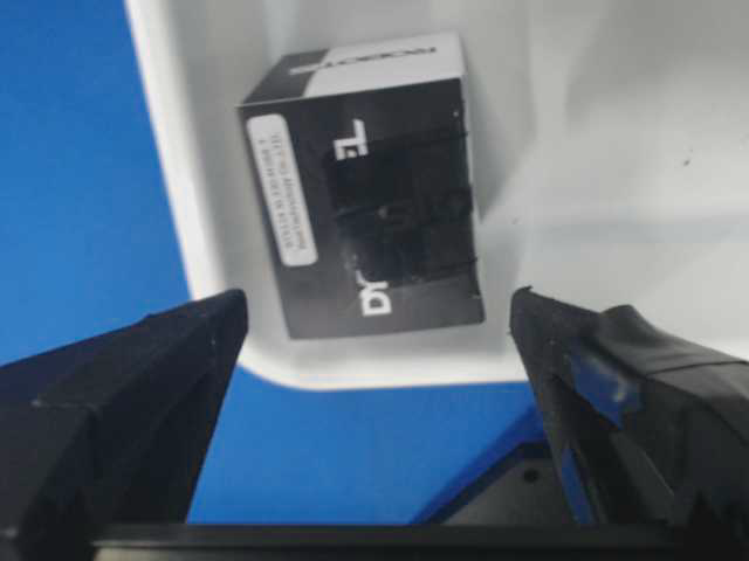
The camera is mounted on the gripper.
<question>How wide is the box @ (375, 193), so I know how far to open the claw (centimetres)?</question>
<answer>About 4.5 centimetres, judging by the image.</answer>
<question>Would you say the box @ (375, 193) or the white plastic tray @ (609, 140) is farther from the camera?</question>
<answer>The white plastic tray is more distant.</answer>
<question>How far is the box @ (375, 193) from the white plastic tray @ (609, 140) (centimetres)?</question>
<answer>They're about 8.5 centimetres apart.</answer>
